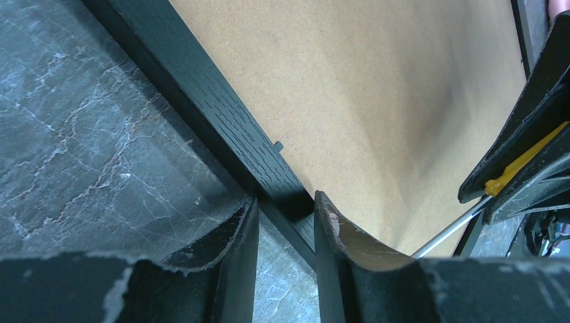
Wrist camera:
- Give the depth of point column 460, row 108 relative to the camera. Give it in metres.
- 0.240 metres.
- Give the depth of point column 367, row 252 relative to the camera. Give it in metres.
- 0.075 metres.
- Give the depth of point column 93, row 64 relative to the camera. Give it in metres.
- 0.113 metres.
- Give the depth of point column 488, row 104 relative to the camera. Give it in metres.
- 0.272 metres.
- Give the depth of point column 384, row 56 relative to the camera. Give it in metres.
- 0.180 metres.
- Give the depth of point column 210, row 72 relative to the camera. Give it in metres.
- 0.118 metres.
